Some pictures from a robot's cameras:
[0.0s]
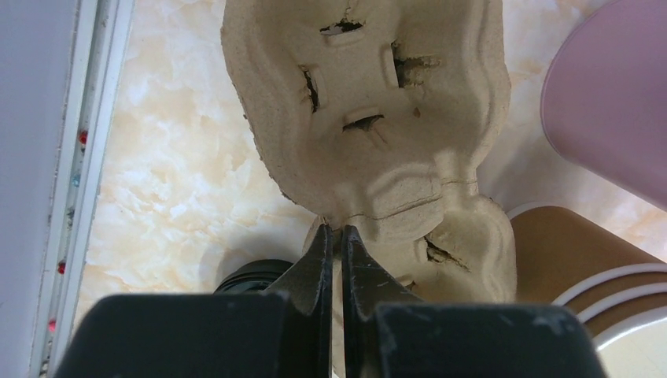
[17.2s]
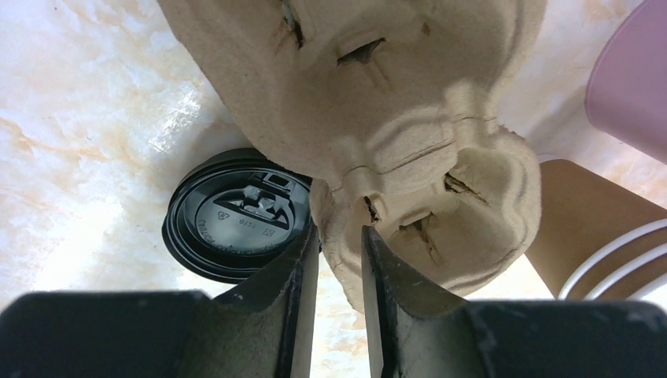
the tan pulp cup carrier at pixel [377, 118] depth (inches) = 5
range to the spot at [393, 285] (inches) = 3
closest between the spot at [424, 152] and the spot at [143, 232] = spot at [424, 152]
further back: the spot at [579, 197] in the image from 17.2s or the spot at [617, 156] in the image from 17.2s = spot at [617, 156] in the image from 17.2s
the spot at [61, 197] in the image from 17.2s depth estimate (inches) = 7
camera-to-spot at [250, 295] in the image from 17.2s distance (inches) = 3
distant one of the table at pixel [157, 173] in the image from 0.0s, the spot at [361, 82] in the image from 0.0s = table at pixel [157, 173] in the image from 0.0s
